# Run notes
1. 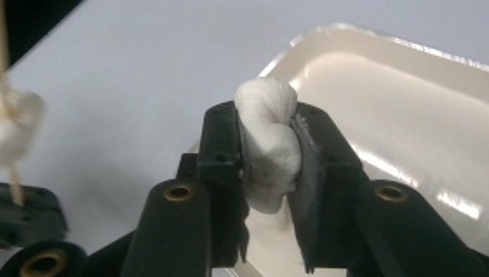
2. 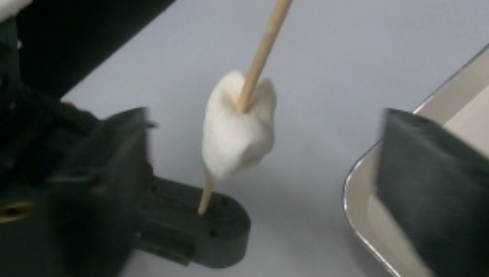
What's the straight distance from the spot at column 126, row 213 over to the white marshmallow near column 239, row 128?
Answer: About 32mm
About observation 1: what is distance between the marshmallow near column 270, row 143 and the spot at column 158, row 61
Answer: About 251mm
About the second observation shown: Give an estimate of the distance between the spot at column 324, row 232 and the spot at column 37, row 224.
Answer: About 168mm
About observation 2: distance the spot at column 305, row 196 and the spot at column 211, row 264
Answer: About 96mm
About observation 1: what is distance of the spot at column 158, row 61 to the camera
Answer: About 320mm
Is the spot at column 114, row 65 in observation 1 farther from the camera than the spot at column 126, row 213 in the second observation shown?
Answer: Yes
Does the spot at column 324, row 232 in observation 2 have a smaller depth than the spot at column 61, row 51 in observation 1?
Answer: Yes
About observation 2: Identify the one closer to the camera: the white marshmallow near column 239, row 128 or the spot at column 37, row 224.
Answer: The spot at column 37, row 224
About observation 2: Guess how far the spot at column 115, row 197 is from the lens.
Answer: About 75mm
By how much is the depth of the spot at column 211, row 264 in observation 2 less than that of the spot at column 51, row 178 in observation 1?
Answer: 156mm
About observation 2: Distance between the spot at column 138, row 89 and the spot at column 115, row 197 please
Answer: About 308mm
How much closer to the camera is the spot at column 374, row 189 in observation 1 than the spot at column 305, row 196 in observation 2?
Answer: 148mm
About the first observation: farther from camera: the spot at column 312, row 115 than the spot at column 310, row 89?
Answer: No
